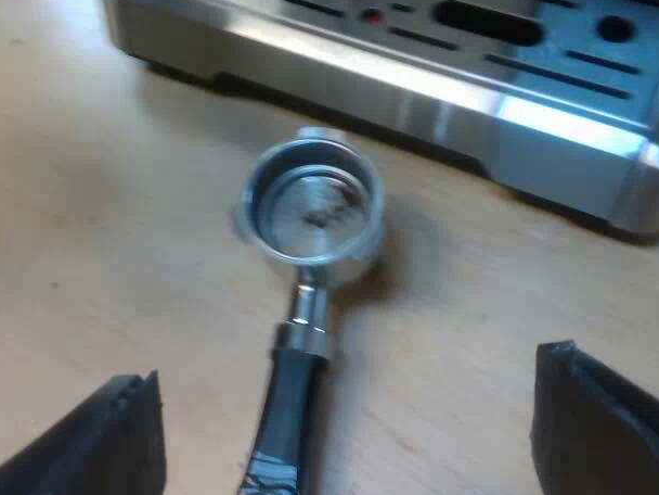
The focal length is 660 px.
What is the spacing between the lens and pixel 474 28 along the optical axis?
334 mm

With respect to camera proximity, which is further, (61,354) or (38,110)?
(38,110)

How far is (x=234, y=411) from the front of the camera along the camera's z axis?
11.71 inches

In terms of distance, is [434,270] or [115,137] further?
[115,137]

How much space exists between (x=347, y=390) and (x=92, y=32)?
0.971 ft

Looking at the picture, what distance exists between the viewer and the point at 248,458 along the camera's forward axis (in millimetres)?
286

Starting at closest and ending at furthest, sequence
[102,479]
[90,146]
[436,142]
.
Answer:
[102,479] → [436,142] → [90,146]

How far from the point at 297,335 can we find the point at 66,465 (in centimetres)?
19.8

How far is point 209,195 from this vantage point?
361 mm

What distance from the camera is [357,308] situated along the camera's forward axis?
31.7 cm

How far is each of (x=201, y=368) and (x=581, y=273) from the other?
0.18 m

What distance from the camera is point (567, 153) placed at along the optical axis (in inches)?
11.55

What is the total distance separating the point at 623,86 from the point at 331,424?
0.20 m

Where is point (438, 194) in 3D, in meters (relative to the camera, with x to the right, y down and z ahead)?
(0.057, -0.027, 0.345)

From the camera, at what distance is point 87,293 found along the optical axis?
33.8 cm

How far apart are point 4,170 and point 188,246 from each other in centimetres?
12.7

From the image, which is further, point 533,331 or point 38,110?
point 38,110

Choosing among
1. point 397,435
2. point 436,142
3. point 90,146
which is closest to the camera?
point 397,435

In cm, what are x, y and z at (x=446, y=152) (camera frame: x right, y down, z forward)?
(6.3, -5.1, 35.9)

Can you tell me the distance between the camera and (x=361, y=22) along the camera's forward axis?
13.14 inches

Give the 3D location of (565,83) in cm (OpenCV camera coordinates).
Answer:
(10.6, -7.4, 30.1)

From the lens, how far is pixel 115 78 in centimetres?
41.3

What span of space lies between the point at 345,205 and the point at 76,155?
0.18m
